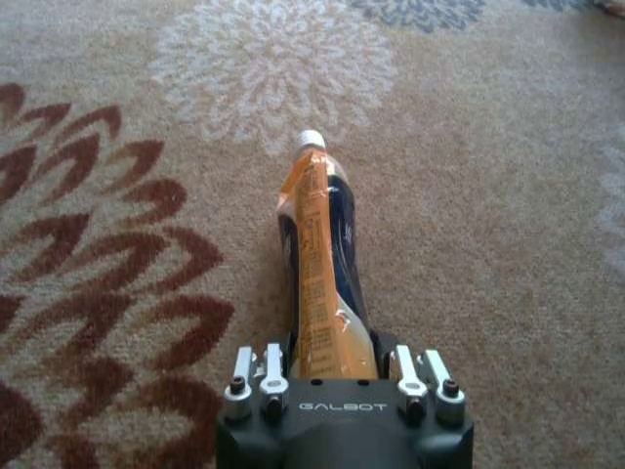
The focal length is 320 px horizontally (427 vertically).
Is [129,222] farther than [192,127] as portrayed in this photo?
No

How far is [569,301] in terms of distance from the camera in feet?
0.84

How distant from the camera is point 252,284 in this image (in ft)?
0.83

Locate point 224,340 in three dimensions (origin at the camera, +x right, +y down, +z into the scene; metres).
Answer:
(-0.066, 0.055, 0.229)

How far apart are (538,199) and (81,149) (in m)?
0.46

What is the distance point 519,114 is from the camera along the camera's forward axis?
381 mm

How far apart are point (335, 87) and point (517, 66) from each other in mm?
261

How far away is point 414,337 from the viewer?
235 mm

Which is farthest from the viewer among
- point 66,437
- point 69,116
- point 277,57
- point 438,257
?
point 277,57

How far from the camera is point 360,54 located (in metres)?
0.43

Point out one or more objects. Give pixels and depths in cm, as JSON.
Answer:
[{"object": "orange-labelled bottle", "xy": [321, 265], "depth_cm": 19.6}]

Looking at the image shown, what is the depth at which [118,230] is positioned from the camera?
10.72 inches

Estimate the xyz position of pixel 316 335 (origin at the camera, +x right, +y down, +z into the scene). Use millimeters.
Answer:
(0, 40, 175)

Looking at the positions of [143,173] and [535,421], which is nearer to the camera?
[535,421]

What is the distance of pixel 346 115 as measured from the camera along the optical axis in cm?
36.5

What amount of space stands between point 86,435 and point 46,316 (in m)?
0.08

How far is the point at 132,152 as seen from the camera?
0.32m

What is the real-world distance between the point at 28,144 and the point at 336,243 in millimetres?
331
